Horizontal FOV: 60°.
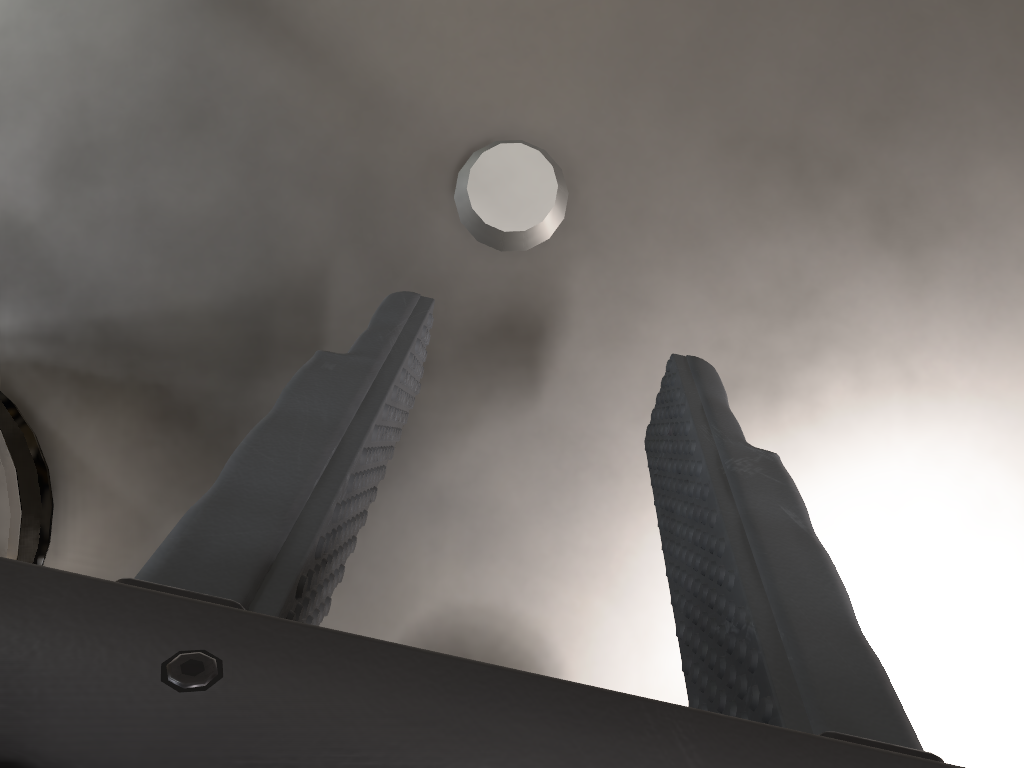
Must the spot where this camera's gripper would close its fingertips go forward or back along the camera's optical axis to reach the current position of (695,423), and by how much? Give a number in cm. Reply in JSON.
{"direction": "back", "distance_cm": 4.0}

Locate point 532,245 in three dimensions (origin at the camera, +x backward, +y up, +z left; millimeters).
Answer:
(-269, 42, -6)

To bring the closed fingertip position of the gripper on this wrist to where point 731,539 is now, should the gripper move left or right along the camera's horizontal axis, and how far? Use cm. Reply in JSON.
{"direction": "right", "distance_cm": 2.5}

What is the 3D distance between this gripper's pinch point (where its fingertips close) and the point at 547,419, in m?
0.061

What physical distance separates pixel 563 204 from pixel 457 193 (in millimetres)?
32

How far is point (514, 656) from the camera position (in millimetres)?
263

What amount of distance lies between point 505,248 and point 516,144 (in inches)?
1.21

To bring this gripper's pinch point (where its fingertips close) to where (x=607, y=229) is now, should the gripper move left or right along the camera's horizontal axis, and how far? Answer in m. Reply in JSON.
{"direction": "right", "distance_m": 0.022}

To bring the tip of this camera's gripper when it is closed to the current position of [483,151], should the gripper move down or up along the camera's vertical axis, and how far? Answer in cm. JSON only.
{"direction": "up", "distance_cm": 6.6}

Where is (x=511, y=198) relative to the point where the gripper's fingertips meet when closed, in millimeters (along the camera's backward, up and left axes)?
(-52, 52, 7)

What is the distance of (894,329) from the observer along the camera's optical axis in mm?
272

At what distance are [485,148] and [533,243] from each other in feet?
0.105

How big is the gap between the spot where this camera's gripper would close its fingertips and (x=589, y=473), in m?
0.068

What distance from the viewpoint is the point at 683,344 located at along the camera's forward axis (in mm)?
270

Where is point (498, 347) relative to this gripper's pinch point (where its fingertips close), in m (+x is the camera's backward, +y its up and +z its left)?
(-0.060, 0.008, 0.011)

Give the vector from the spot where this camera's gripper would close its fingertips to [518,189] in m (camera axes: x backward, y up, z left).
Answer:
(-0.053, 0.055, 0.005)

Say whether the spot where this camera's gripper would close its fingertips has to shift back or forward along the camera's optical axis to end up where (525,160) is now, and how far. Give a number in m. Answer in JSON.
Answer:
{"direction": "forward", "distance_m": 0.053}

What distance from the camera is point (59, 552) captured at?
0.260 m

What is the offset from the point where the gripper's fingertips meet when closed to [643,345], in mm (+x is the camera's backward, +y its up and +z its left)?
(-61, 9, -33)

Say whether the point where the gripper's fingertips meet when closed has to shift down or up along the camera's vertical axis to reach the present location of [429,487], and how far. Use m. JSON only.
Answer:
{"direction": "down", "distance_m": 0.034}
